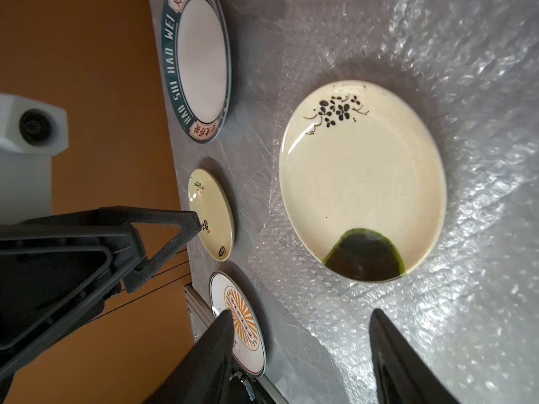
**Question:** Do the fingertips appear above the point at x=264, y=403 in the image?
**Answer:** Yes.

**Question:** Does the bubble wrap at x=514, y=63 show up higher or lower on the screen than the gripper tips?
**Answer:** In the image, the bubble wrap at x=514, y=63 appears higher than the gripper tips.

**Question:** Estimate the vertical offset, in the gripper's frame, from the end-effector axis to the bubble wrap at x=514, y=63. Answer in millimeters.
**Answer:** The TCP, moving up or down in the end effector's frame to center on the bubble wrap at x=514, y=63, needs to go 88 millimeters up.

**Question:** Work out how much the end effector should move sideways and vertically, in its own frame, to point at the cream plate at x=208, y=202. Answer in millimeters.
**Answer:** Aligning the claw with the cream plate at x=208, y=202 in gripper coordinates takes 174 millimeters left and 127 millimeters down.

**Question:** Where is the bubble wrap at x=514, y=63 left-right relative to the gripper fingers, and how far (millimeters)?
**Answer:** The left-right offset of the bubble wrap at x=514, y=63 with respect to the end effector is 113 millimeters right.

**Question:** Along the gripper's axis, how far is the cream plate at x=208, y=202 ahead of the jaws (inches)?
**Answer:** The forward distance from the fingertips along the tool axis to the cream plate at x=208, y=202 is 12.4 inches.

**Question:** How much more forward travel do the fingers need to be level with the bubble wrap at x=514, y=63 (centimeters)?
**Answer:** The axial distance from the jaws to the bubble wrap at x=514, y=63 is 8.0 centimeters.

